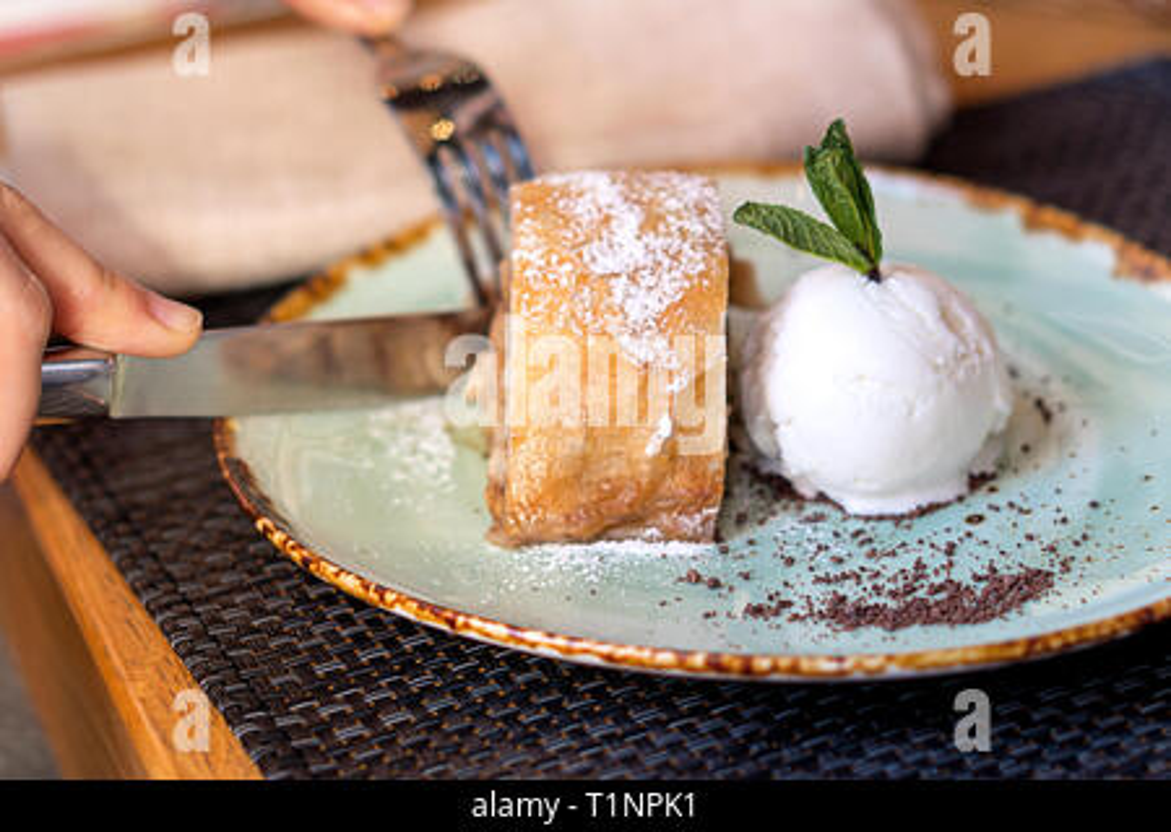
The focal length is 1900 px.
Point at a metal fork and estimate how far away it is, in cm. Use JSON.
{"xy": [459, 149], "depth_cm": 49.1}
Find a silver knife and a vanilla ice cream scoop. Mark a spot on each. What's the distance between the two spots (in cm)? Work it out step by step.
Silver knife: pixel (269, 370), depth ≈ 42.0 cm
Vanilla ice cream scoop: pixel (875, 388), depth ≈ 39.7 cm
Gap in the image plane ≈ 13.1 cm
Depth gap = 42.0 - 39.7 = 2.3 cm
Distance = √(gap in the image plane² + depth gap²) = √(13.1² + 2.3²) = 13.3 cm
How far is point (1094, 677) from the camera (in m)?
0.360
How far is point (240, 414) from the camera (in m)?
0.420
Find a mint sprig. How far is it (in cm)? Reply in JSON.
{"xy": [836, 204], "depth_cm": 39.1}
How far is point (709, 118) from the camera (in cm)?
58.2
